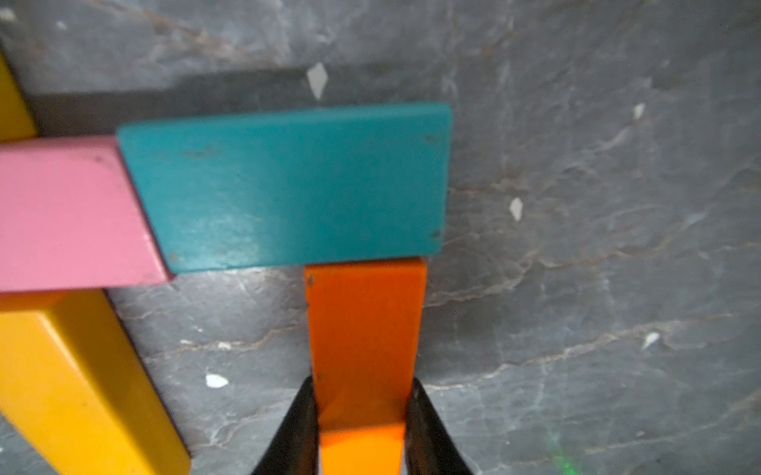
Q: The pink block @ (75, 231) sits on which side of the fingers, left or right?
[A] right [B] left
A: [B] left
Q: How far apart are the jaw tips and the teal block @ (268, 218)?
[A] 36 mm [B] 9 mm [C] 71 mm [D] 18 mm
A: [C] 71 mm
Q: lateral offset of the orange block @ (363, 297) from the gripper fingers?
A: Left by 2 mm
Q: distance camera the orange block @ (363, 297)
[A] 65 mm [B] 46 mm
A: [A] 65 mm
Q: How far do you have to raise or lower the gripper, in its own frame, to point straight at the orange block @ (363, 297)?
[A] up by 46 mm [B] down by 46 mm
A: [A] up by 46 mm
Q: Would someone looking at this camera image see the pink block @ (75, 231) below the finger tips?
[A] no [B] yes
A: [A] no
